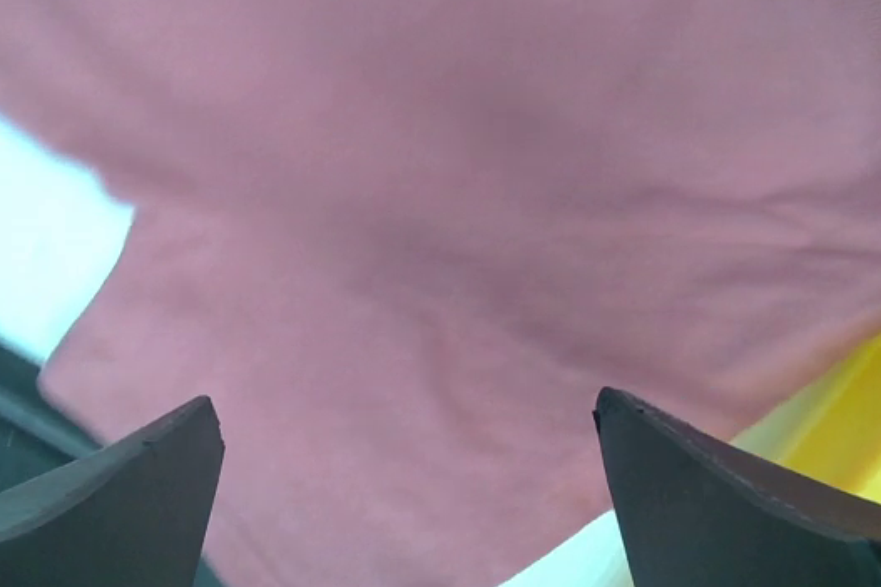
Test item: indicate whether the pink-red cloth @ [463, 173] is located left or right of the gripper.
Right
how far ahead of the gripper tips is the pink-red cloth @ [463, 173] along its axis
10.0 cm
